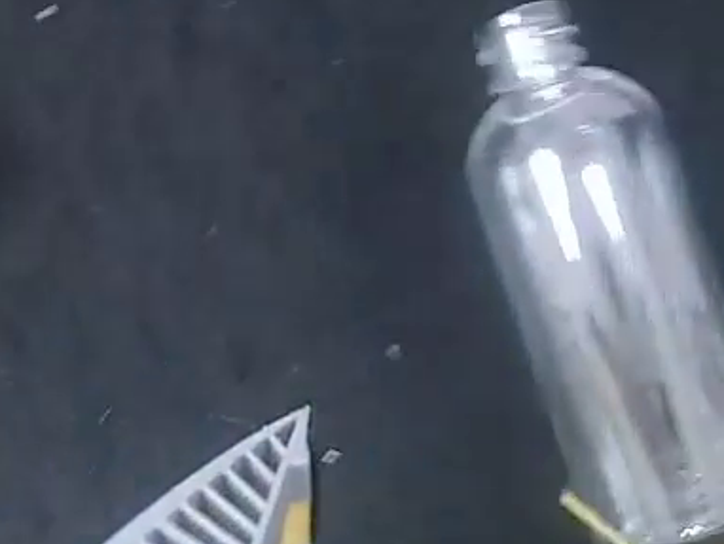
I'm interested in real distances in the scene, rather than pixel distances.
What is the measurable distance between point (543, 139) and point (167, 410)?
11.4 cm

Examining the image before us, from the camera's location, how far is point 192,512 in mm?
105

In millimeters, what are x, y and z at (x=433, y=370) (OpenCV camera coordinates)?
(17, 24, 209)

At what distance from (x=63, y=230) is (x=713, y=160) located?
0.539 feet

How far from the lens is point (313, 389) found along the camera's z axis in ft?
0.700

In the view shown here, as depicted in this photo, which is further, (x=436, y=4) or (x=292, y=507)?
(x=436, y=4)

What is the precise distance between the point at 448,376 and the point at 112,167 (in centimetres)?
10.1

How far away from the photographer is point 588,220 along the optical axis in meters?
0.202

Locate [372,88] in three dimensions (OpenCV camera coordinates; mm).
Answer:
(3, -46, 220)

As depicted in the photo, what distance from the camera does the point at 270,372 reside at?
215 mm

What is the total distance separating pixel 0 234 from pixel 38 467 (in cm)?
6.0

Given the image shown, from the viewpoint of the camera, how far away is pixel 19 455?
22.1 centimetres

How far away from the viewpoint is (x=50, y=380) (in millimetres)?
223

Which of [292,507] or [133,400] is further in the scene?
[133,400]

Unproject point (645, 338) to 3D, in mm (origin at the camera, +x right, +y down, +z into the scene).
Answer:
(66, 15, 197)

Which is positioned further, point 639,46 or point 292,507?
point 639,46

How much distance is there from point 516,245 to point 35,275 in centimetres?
12.2

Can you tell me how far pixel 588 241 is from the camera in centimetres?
20.1

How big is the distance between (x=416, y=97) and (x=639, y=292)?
0.073 m

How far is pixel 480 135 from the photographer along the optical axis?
8.33 inches

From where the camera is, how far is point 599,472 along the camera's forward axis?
0.197m
